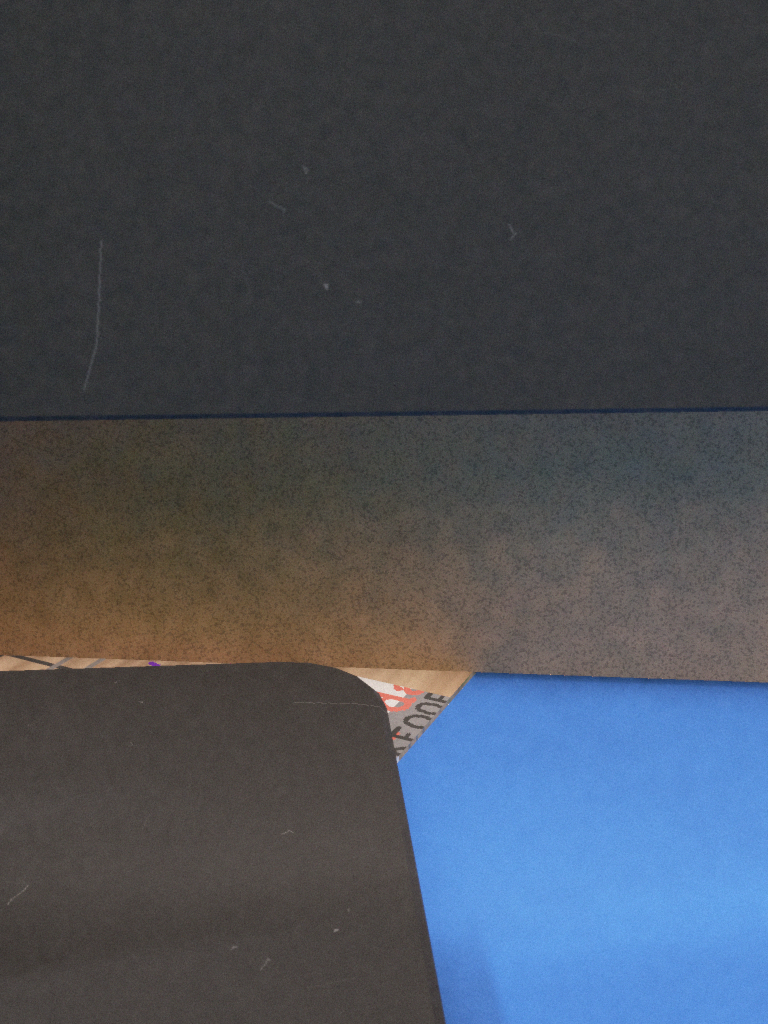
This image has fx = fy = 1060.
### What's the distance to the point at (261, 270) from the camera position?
Roughly 16 cm

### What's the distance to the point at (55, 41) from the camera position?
Roughly 15 cm

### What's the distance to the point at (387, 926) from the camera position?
Roughly 18 cm

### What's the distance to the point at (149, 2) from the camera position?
Roughly 15 cm

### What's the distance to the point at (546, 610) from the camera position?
Roughly 29 cm

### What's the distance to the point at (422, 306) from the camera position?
Roughly 17 cm

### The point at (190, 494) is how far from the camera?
Roughly 28 cm

